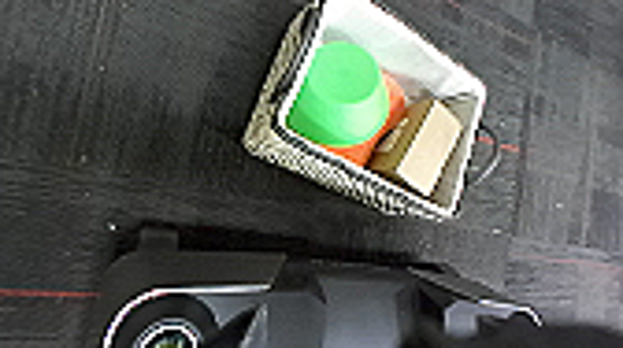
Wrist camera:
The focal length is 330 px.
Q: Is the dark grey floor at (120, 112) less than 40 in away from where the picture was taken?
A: yes
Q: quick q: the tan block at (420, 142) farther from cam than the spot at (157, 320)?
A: yes
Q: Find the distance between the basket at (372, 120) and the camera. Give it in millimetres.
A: Roughly 590 mm from the viewpoint.
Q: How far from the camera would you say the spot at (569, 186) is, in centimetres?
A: Estimated at 106.0 cm.
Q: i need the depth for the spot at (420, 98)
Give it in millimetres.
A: Depth: 745 mm.
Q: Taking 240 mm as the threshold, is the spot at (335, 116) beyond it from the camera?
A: yes
